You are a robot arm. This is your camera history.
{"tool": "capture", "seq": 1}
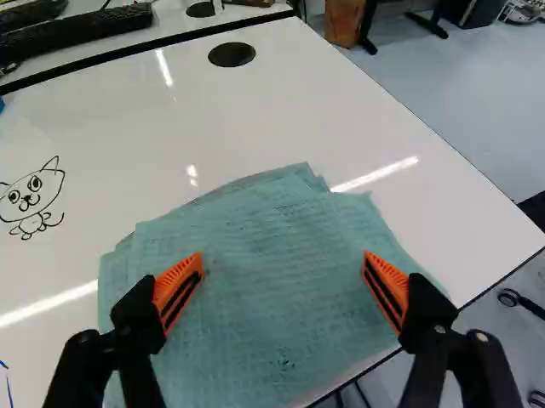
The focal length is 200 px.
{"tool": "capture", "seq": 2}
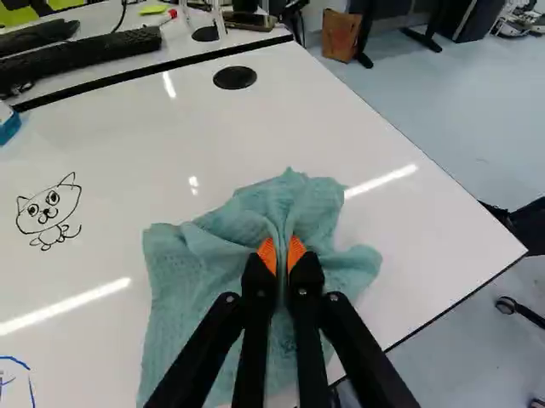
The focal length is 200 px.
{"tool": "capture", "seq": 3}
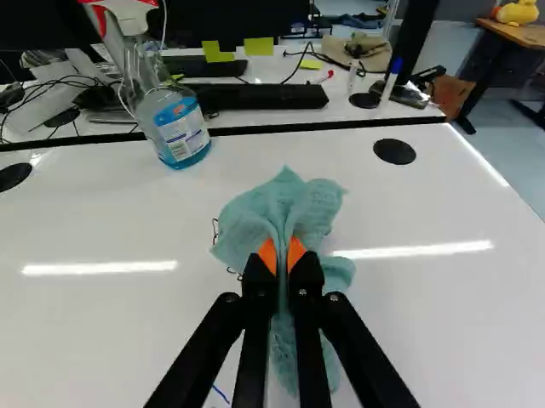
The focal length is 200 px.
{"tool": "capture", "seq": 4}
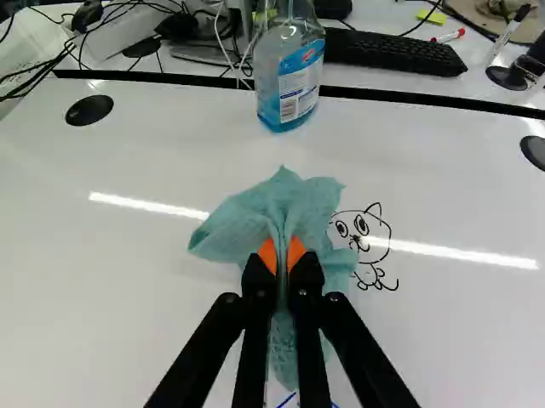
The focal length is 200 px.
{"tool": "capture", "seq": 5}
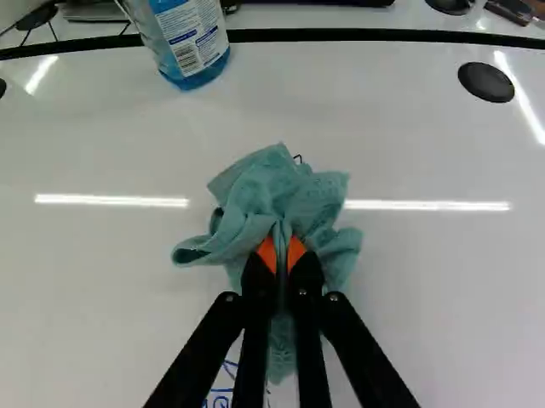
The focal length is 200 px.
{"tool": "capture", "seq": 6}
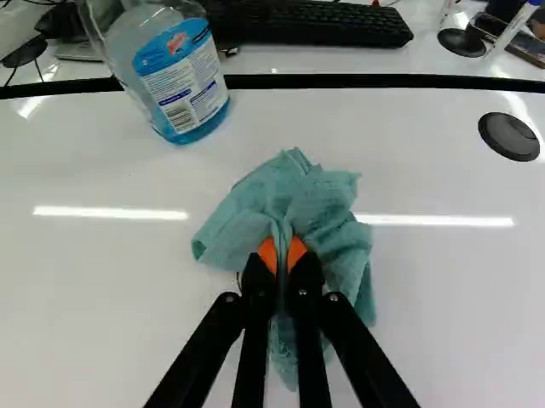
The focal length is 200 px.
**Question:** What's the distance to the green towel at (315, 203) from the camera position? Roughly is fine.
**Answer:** Estimated at 152 millimetres.

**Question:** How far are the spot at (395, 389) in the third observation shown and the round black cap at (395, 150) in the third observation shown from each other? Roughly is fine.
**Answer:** About 470 millimetres apart.

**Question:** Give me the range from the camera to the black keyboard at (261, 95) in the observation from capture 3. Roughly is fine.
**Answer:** 529 millimetres or so.

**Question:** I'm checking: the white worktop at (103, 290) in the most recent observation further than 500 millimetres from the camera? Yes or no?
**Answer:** No

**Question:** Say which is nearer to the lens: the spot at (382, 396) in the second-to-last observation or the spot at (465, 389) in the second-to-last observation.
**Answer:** That's the spot at (382, 396) in the second-to-last observation.

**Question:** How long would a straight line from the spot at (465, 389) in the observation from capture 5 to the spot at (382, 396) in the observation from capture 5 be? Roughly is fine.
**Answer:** Roughly 184 millimetres in a straight line.

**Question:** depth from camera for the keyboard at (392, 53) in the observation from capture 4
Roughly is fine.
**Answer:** I'd say 406 millimetres.

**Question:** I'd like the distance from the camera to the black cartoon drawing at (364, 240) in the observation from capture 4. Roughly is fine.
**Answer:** Roughly 262 millimetres.

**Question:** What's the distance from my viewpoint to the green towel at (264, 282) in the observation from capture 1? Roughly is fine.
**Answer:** About 178 millimetres from the camera.

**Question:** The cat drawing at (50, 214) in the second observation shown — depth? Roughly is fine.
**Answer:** The cat drawing at (50, 214) in the second observation shown sits about 259 millimetres away.

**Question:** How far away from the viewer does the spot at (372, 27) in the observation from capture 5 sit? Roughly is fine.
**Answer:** Its depth is about 348 millimetres.

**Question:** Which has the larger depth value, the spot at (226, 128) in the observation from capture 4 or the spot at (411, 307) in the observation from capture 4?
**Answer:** I'd go with the spot at (226, 128) in the observation from capture 4.

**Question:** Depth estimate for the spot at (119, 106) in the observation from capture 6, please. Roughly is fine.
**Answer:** About 302 millimetres.

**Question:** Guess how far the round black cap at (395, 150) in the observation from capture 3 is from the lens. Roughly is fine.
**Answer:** Looks like 445 millimetres.

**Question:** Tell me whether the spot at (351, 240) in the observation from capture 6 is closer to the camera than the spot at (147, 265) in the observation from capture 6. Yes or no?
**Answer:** Yes

